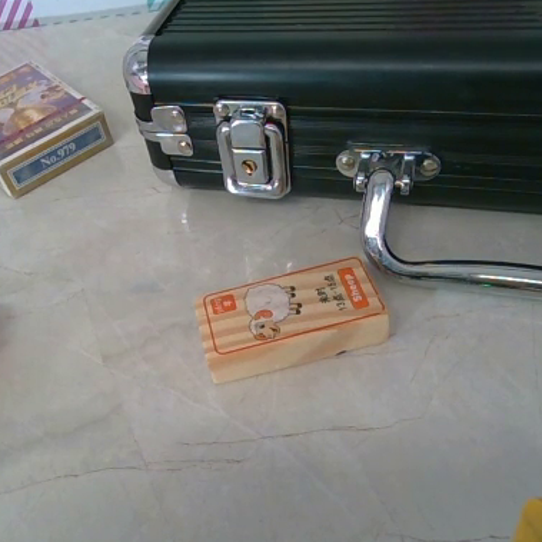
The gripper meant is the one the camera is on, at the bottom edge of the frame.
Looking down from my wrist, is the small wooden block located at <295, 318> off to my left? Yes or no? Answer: No
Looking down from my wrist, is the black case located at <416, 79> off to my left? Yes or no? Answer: No
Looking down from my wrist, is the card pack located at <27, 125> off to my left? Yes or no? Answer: Yes
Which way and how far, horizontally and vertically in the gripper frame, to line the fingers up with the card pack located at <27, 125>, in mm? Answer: To line the gripper up with the card pack located at <27, 125> in its own frame, it should move 100 mm to the left and 38 mm up.
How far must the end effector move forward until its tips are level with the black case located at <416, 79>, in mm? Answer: About 129 mm, forward only.
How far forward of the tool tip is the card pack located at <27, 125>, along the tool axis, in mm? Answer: 224 mm ahead.
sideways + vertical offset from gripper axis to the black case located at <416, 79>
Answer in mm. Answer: Move the gripper 60 mm to the right and 64 mm up.
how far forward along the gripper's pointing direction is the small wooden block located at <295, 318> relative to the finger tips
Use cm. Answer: Roughly 9.7 cm.
